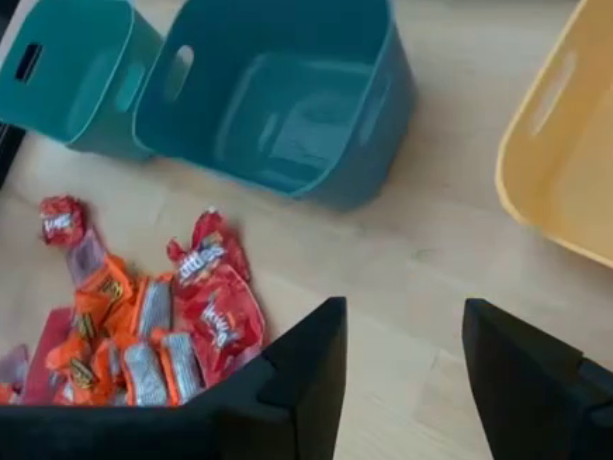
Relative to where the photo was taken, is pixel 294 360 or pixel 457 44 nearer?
pixel 294 360

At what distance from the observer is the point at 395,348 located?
29.5cm

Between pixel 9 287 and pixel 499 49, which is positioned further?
pixel 9 287

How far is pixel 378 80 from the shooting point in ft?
0.874

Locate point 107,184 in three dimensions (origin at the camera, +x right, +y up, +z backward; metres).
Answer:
(-0.210, 0.048, -0.518)

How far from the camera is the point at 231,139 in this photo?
0.426 meters

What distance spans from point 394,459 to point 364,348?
7.1 centimetres

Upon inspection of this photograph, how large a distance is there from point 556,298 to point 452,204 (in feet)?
0.293

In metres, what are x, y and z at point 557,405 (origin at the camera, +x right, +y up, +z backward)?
(0.036, -0.025, -0.060)

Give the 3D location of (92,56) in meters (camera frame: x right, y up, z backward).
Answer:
(-0.251, 0.205, -0.575)

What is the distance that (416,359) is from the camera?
28.5cm

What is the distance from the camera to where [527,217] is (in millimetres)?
225

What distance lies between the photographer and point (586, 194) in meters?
0.249

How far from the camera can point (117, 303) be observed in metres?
0.436

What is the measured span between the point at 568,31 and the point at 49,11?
537mm

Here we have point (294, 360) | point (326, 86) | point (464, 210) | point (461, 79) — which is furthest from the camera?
point (326, 86)

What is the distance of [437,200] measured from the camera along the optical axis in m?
0.305

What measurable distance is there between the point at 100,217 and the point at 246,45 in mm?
242

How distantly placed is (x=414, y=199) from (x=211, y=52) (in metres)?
0.223

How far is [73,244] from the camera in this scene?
516 millimetres

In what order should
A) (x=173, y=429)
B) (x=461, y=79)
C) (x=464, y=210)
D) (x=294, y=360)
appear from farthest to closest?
1. (x=461, y=79)
2. (x=464, y=210)
3. (x=294, y=360)
4. (x=173, y=429)

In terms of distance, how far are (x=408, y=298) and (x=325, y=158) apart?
132 mm

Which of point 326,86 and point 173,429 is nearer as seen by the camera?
point 173,429
